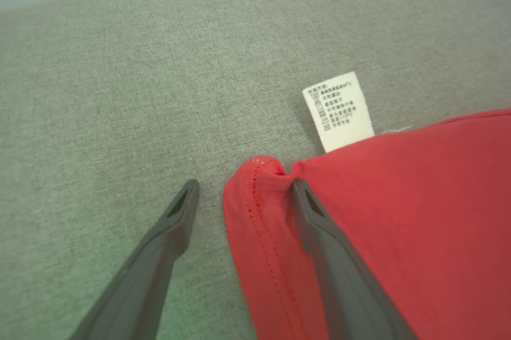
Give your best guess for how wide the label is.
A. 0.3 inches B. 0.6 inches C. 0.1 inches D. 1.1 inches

D. 1.1 inches

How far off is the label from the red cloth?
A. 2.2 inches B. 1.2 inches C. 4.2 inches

A. 2.2 inches

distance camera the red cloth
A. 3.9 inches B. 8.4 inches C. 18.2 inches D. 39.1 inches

A. 3.9 inches

